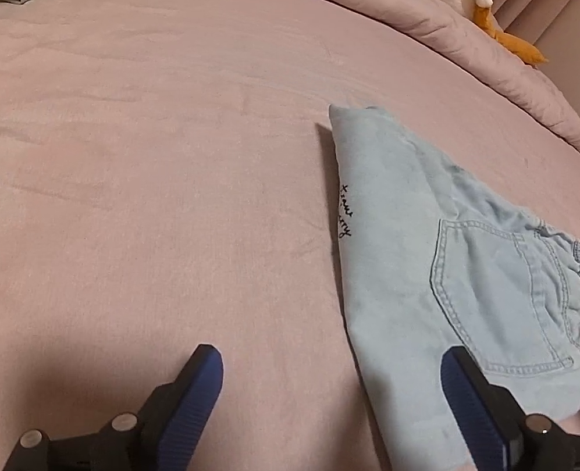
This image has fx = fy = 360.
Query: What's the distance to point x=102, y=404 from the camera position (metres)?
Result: about 0.103 metres
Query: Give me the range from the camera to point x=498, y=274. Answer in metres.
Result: about 0.193 metres
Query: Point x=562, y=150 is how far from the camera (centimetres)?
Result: about 58.0 centimetres
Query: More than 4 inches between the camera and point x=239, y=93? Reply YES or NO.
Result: YES
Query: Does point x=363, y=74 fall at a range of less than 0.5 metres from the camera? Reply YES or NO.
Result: YES
